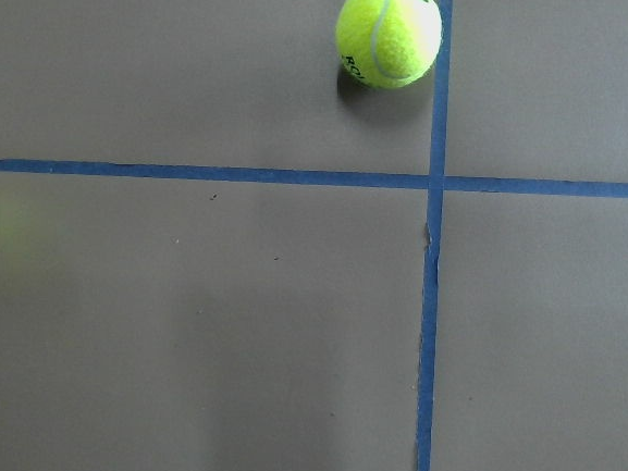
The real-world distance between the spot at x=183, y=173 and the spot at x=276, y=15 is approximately 13.6 cm.
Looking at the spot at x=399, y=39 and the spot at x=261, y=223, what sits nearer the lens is the spot at x=399, y=39.
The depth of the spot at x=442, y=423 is 34.2 cm.
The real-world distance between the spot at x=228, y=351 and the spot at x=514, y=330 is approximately 19.9 cm.
